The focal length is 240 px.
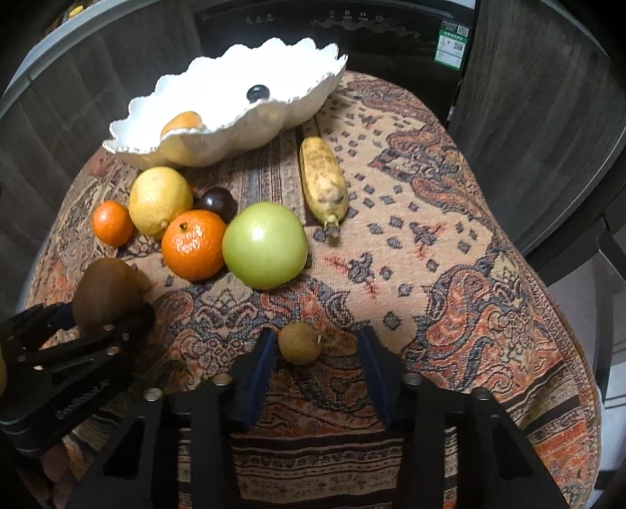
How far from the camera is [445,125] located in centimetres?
34.2

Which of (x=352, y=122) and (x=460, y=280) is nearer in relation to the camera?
(x=460, y=280)

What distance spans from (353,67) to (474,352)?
1.552 ft

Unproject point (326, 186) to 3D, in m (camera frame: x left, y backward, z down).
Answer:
(-0.007, -0.151, -0.054)

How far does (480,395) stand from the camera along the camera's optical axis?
0.06m

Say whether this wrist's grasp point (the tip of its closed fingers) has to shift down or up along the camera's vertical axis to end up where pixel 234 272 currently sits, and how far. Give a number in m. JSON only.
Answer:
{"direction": "up", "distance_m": 0.035}

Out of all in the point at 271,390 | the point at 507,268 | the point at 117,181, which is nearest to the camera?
the point at 271,390

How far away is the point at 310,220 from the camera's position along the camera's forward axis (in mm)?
168

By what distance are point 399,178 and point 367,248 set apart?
0.07 m

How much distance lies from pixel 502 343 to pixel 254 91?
0.35 m

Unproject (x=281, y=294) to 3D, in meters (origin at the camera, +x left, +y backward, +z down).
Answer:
(0.021, -0.146, 0.015)

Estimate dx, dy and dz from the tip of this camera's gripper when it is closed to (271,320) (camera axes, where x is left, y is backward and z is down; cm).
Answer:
(2.7, -1.0, -0.6)

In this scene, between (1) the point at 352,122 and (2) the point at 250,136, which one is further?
(1) the point at 352,122

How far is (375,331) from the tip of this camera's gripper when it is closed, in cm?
3.3

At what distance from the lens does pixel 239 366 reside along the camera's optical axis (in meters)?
0.09

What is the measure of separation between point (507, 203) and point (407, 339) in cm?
48.8

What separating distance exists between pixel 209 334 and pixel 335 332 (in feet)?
0.26

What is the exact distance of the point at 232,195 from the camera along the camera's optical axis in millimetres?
186

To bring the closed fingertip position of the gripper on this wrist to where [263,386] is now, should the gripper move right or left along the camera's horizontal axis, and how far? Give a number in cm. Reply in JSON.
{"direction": "left", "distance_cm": 2.2}

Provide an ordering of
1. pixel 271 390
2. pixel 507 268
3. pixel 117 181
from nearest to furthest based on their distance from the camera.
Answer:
pixel 271 390
pixel 507 268
pixel 117 181

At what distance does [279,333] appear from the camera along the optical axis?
12.4cm

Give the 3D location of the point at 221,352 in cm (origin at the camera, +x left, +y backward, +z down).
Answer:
(5.7, -13.2, 5.0)

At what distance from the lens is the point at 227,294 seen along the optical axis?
0.15 metres

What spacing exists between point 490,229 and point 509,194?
364 mm

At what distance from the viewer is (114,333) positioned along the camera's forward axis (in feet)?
0.32

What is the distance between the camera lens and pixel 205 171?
8.08 inches

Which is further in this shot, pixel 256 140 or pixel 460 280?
pixel 256 140
